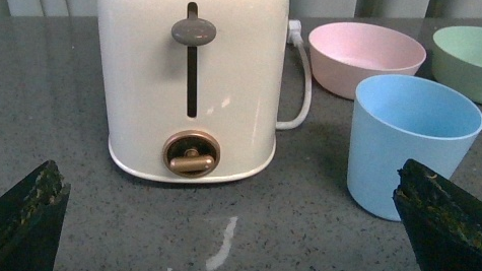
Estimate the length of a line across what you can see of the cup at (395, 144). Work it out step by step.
True size ≈ 10.2 cm
Opposite edges: (358, 203), (435, 83)
Size in the image = √((435 - 358)² + (203 - 83)²) = 143 px
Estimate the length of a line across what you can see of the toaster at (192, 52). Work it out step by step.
True size ≈ 11.9 cm
Opposite edges: (100, 52), (283, 52)
Size in the image = 283 - 100 = 183 px
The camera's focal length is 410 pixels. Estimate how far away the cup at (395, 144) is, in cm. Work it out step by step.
Distance = focal length · true size / size in the image = 410 · 10.2 / 143 = 29.2 cm
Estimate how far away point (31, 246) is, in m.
0.08
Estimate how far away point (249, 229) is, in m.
0.28
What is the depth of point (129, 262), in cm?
25.4
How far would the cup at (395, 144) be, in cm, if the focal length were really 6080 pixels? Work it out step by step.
Distance = focal length · true size / size in the image = 6080 · 10.2 / 143 = 433.7 cm
